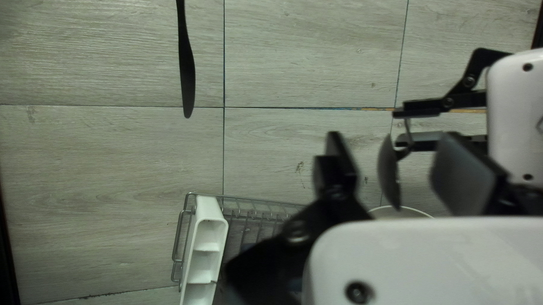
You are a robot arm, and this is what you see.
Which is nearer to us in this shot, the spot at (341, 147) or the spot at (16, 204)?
the spot at (341, 147)
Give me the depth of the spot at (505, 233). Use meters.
That's 0.078m.
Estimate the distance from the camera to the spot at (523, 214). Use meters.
It's 0.103m away.
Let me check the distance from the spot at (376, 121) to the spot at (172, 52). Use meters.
That's roughly 0.360m.
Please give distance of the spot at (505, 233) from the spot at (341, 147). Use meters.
Around 0.067m, point to point.
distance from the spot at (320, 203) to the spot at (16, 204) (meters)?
Approximately 0.492m.
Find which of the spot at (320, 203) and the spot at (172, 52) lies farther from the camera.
I'd go with the spot at (172, 52).
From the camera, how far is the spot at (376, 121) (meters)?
Somewhere near 0.546m.
